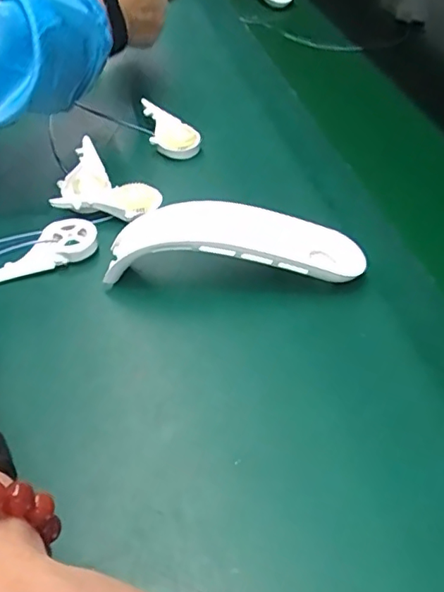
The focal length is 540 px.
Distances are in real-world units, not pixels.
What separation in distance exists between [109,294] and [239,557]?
8.52 inches

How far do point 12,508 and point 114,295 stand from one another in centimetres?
21.8

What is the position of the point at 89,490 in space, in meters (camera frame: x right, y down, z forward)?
(-0.077, 0.112, 0.309)

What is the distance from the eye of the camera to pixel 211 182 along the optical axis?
20.35 inches

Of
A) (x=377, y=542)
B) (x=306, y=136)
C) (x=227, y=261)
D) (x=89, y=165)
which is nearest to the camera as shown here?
(x=377, y=542)

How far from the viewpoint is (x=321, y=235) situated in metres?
0.43

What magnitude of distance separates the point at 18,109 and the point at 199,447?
30.7cm

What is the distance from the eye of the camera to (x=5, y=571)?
7.57 inches

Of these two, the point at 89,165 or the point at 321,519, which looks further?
the point at 89,165

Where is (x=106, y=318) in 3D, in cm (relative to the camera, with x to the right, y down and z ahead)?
(-8.7, 1.7, 40.7)

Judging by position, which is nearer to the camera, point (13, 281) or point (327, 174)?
point (13, 281)

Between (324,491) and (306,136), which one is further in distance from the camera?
(306,136)

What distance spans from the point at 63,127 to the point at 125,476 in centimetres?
40.9

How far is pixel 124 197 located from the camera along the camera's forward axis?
484 mm

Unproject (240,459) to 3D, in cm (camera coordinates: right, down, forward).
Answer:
(1.1, 9.7, 32.3)

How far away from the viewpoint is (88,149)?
0.52m

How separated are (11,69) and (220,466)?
342mm

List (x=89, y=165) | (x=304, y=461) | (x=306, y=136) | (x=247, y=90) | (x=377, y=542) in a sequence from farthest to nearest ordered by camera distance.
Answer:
(x=247, y=90), (x=306, y=136), (x=89, y=165), (x=304, y=461), (x=377, y=542)

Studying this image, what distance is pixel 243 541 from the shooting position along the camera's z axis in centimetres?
29.0

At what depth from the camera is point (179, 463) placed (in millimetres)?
318

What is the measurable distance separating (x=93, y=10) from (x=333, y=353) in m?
0.38

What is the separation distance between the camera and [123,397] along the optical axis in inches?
13.79

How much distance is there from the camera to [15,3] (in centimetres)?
43.0
